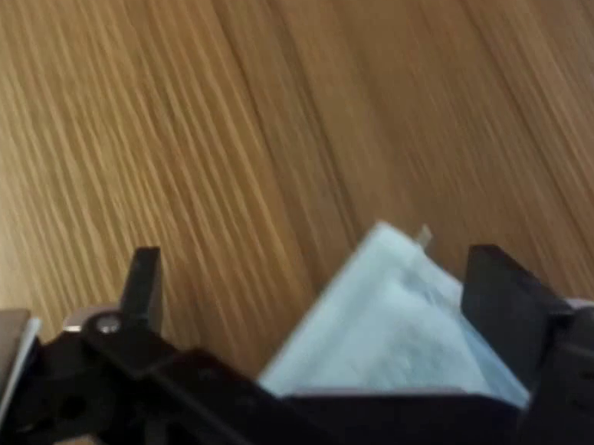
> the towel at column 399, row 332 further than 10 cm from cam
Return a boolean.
True
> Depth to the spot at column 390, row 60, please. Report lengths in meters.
0.221 m
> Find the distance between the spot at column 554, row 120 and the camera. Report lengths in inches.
9.2 in
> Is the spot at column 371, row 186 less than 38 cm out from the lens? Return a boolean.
True
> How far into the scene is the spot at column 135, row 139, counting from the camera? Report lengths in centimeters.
18.8 cm
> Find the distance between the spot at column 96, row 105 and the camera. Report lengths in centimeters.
18.7 cm
